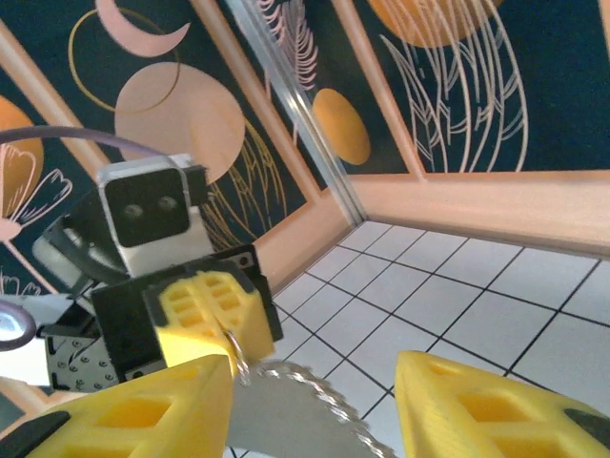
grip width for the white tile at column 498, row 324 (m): 0.090
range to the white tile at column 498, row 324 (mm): 468
